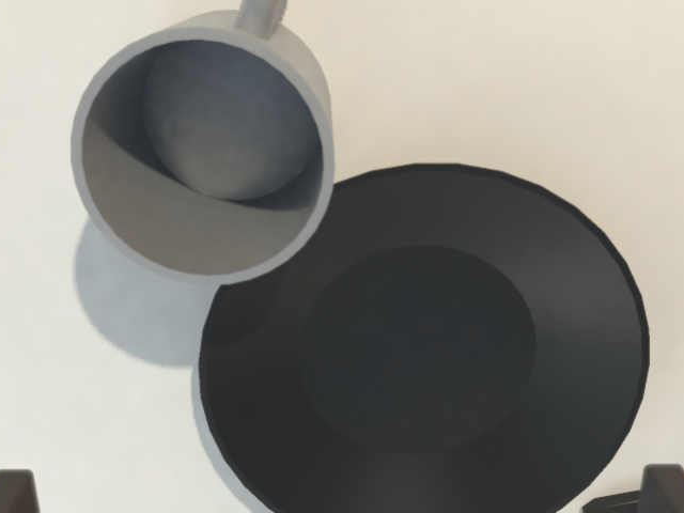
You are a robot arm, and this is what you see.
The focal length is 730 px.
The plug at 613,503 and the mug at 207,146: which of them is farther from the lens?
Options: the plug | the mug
the plug
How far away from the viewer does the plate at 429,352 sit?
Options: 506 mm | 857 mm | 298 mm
298 mm
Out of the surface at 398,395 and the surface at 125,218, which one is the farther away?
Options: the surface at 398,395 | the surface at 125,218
the surface at 398,395
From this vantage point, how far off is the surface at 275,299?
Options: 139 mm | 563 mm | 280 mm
280 mm
